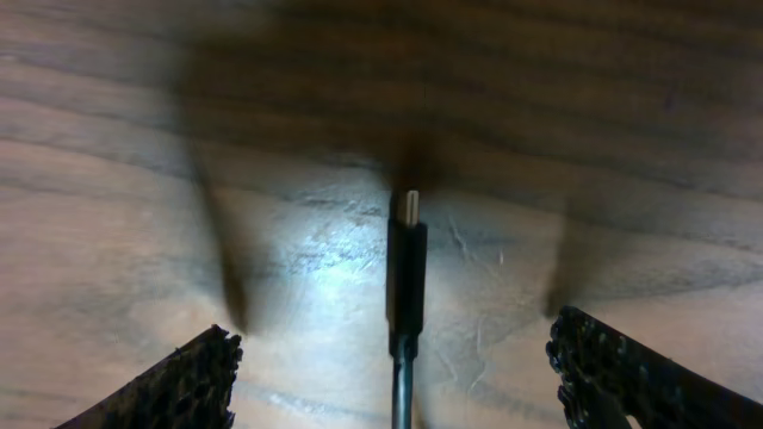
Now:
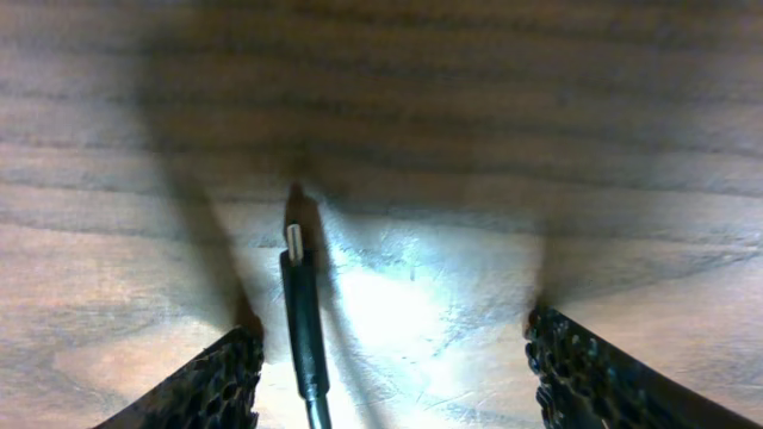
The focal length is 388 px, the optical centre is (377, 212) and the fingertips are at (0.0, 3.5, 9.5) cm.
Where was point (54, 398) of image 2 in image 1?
[118, 350]
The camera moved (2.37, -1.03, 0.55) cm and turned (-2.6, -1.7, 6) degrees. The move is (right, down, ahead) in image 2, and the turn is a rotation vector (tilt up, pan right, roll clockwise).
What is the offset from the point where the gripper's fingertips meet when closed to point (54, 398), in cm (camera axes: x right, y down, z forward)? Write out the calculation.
Same point in image 1: (118, 350)
Lens distortion: small
With the camera's turn undone = (118, 350) rotated by (2.6, 1.7, -6) degrees = (153, 353)
Parallax in x = 153 - 54 = 99 px
Pixels from centre = 153 - 377 = -224 px
Depth = (focal length * move right - pixels from centre * move ahead) / parallax = (388 * 2.37 - (-224) * 0.55) / 99 = (919.56 - (-123.2)) / 99 = 1042.76 / 99 = 10.5 cm
Right of the camera ~ -8.9 cm
Down from the camera ~ 5.1 cm
Offset = (right, down, depth) - fingertips = (-8.9, 5.1, 10.5) - (0.0, 3.5, 9.5) = (-8.9, 1.6, 1.0) cm
Between the fingers? no
